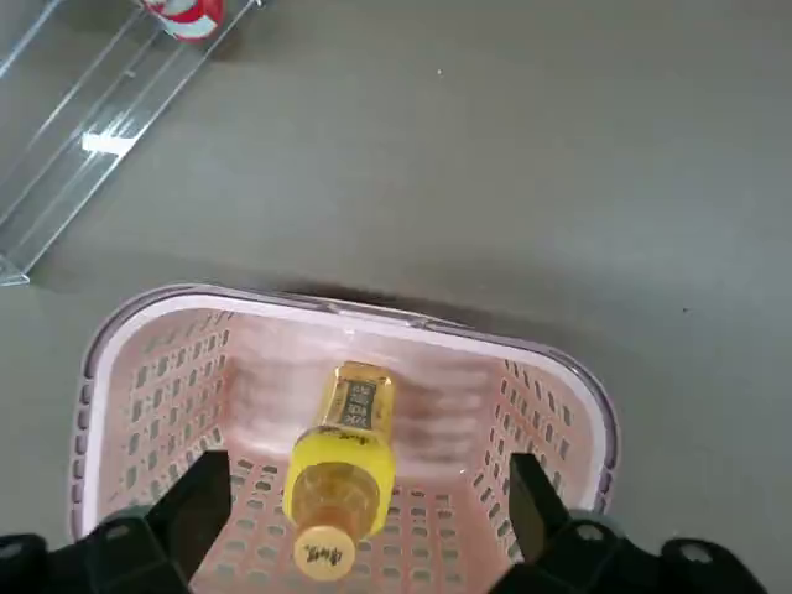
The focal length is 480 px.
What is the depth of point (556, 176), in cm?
41.4
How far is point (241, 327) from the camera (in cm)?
41.5
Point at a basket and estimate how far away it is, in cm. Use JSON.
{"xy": [199, 368], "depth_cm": 36.8}
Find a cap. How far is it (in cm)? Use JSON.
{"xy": [323, 547], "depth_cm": 22.0}
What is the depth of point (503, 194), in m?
0.42
